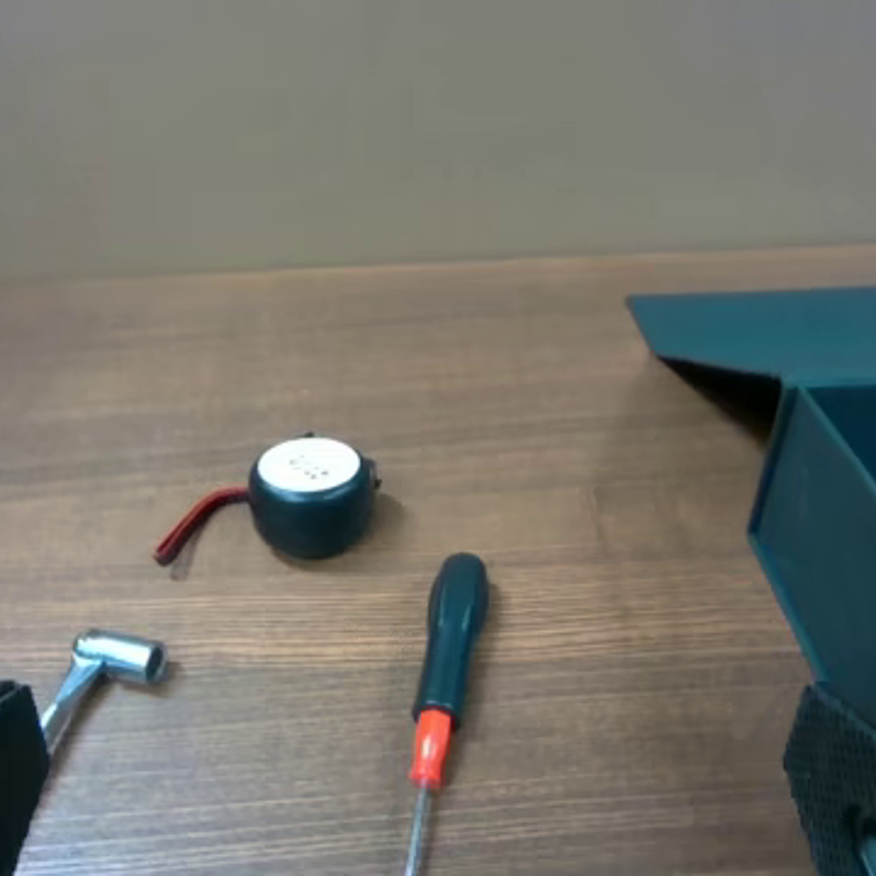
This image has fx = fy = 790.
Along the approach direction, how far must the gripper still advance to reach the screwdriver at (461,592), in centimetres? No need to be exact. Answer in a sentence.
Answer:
The along-axis distance from the fingertips to the screwdriver at (461,592) works out to 18 centimetres.
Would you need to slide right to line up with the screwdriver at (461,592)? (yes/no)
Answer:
yes
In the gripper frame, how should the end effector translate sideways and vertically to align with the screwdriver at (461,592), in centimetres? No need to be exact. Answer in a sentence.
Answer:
Aligning the claw with the screwdriver at (461,592) in gripper coordinates takes 2 centimetres to the right and 12 centimetres down.
